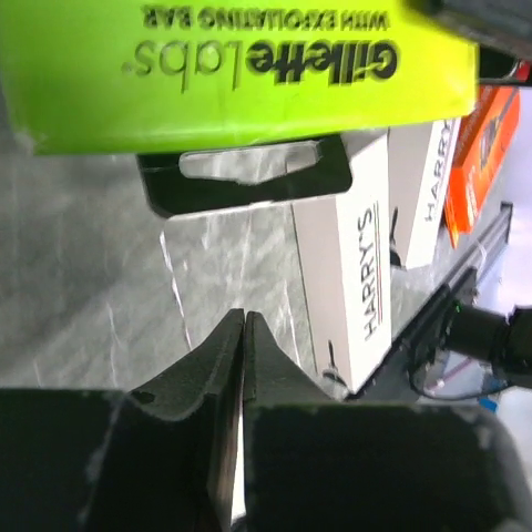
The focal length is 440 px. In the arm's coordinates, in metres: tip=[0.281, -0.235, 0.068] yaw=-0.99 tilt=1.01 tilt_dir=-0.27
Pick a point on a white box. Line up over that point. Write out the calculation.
White box: pixel (341, 229)
Where the gripper would land: (144, 283)
Offset right in the picture ≈ 0.104 m
Offset up in the picture ≈ 0.013 m
Picture right, in the arm's axes = (cos(yaw), sin(yaw)) = (cos(-0.99), sin(-0.99)) = (0.549, -0.836)
Picture up, in the arm's axes = (-sin(yaw), cos(yaw)) = (0.836, 0.549)
Move = offset right · picture right + offset up · picture up = 0.104 · (0.549, -0.836) + 0.013 · (0.836, 0.549) = (0.068, -0.080) m
Goal = tip + move = (0.281, -0.235) + (0.068, -0.080) = (0.349, -0.315) m
Distance to move = √(0.068² + (-0.080)²) = 0.105 m
Already lined up (within 0.02 m)? 0.105 ≥ 0.02, so no
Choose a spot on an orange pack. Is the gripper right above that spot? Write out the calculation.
Orange pack: pixel (489, 128)
Where the gripper would land: (144, 283)
Offset right in the picture ≈ 0.397 m
Offset up in the picture ≈ 0.074 m
Picture right, in the arm's axes = (cos(yaw), sin(yaw)) = (cos(-0.99), sin(-0.99)) = (0.549, -0.836)
Picture up, in the arm's axes = (-sin(yaw), cos(yaw)) = (0.836, 0.549)
Move = offset right · picture right + offset up · picture up = 0.397 · (0.549, -0.836) + 0.074 · (0.836, 0.549) = (0.280, -0.291) m
Goal = tip + move = (0.281, -0.235) + (0.280, -0.291) = (0.561, -0.526) m
Distance to move = √(0.280² + (-0.291)²) = 0.404 m
Lined up (within 0.02 m)? 0.404 ≥ 0.02, so no
